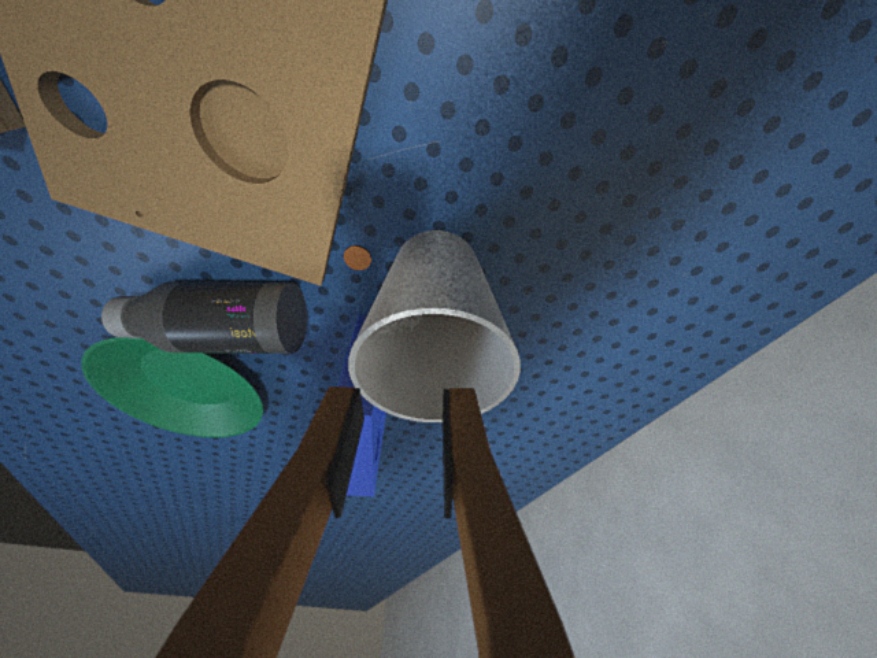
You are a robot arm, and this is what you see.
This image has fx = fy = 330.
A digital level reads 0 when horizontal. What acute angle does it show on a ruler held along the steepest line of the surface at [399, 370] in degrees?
82°
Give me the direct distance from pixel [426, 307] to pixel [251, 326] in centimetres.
14.1 centimetres
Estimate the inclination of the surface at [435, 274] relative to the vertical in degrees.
7°
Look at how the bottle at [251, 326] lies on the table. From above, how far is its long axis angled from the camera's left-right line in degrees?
0°
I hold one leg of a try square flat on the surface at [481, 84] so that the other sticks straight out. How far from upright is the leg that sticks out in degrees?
0°
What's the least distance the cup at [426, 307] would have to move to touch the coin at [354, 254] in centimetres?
1.7 centimetres
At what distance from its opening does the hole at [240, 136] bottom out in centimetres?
0.9 centimetres
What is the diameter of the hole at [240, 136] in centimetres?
4.9 centimetres
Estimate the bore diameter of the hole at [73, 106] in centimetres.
2.9 centimetres
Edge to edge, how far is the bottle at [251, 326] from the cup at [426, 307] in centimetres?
6.8 centimetres
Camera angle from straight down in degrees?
42°
